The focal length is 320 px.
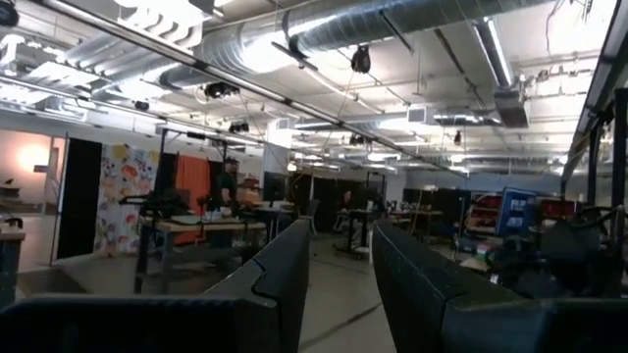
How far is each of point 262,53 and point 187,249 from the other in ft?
7.60

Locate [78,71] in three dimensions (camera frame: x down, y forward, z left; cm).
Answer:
(-151.7, 439.8, 333.0)

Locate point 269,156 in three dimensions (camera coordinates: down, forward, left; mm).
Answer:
(-396, 5499, 803)

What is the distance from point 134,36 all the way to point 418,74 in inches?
129.90

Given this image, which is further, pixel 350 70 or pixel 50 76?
pixel 50 76

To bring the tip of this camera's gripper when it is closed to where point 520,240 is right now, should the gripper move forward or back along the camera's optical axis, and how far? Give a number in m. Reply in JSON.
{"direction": "forward", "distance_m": 1.516}

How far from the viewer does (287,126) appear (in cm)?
556.9

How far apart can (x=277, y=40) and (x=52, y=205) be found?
4.50 metres

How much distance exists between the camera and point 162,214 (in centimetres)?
354.9

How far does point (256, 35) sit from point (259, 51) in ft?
0.68

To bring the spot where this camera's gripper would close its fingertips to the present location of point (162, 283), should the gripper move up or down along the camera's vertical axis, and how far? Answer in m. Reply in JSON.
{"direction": "down", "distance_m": 1.085}

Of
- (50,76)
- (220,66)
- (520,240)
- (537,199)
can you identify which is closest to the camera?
(520,240)

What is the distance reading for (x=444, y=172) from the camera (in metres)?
5.87

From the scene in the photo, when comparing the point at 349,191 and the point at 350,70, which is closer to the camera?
the point at 350,70

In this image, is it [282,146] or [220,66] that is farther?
[282,146]

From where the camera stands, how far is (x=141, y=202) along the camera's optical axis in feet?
11.70

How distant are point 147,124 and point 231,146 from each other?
1478 mm

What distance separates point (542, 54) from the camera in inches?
135.57

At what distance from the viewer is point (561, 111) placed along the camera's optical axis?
451.1 cm

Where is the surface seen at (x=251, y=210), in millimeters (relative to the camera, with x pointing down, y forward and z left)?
(435, 4467, 901)

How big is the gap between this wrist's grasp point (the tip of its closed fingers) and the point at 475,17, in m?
2.73

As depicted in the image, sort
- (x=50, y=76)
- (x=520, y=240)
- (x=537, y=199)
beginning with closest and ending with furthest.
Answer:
(x=520, y=240), (x=537, y=199), (x=50, y=76)

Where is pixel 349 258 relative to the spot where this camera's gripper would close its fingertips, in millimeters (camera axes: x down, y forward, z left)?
(1534, 6137, -656)

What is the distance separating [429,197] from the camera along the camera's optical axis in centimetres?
588.0

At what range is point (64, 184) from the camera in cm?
454.4

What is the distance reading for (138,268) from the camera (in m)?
3.69

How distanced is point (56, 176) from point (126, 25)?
11.109ft
